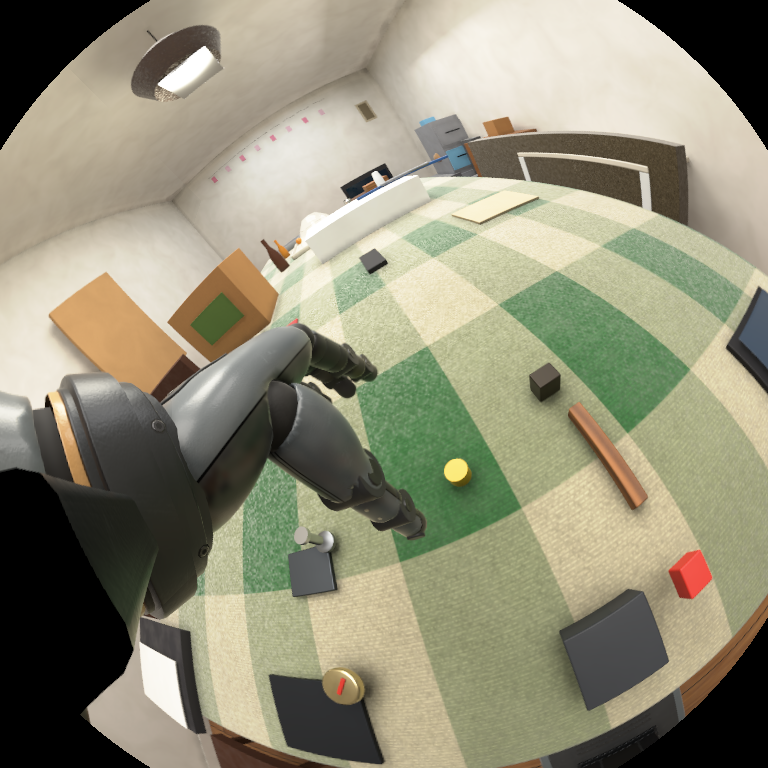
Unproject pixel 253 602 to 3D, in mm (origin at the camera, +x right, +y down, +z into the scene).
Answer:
(-215, 360, 307)

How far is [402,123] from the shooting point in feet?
11.26

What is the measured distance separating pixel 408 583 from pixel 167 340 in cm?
316.2

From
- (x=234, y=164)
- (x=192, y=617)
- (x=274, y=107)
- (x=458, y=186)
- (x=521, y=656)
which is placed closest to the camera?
(x=521, y=656)

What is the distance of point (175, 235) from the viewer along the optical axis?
123.69 inches

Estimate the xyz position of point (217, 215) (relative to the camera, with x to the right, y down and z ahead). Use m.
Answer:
(-3.201, -3.240, 3.807)

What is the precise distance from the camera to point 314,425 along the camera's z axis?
85 mm

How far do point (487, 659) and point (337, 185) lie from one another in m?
5.71

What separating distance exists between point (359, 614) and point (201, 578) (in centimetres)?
41.5

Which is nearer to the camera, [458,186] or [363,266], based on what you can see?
[363,266]

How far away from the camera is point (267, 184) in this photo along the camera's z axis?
147.06 inches

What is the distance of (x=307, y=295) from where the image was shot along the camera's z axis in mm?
1000

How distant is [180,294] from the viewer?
9.499 feet

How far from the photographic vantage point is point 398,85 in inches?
96.14

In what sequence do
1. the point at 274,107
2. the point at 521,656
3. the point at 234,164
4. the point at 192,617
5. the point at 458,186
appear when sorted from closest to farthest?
the point at 521,656, the point at 192,617, the point at 458,186, the point at 274,107, the point at 234,164

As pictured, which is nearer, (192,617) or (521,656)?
(521,656)

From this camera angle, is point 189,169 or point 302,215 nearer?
point 189,169

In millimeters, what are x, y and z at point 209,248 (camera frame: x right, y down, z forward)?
(-3433, -2666, 4091)

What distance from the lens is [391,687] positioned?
164 mm

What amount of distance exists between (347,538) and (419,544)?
0.341ft

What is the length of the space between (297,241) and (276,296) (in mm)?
829

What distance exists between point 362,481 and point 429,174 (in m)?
6.00

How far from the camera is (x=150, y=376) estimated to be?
1861 millimetres
